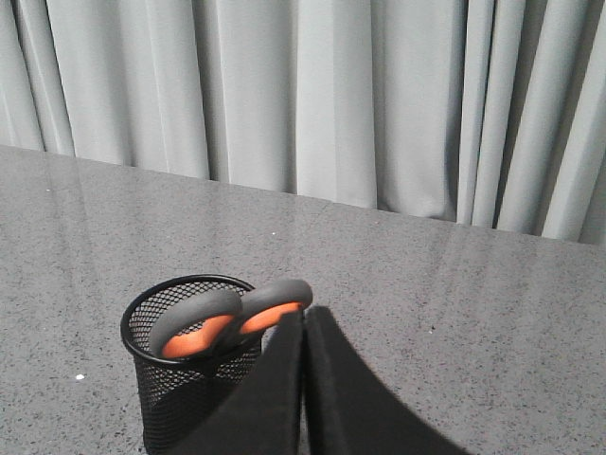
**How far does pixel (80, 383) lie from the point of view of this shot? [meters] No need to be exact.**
Around 0.36 m.

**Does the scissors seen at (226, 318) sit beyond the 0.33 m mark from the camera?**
no

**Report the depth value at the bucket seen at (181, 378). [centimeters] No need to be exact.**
The bucket seen at (181, 378) sits about 26 cm away.

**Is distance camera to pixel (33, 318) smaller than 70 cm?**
yes

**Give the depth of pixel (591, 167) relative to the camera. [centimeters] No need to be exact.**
The depth is 60 cm.

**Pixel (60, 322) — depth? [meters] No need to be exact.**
Somewhere near 0.43 m.

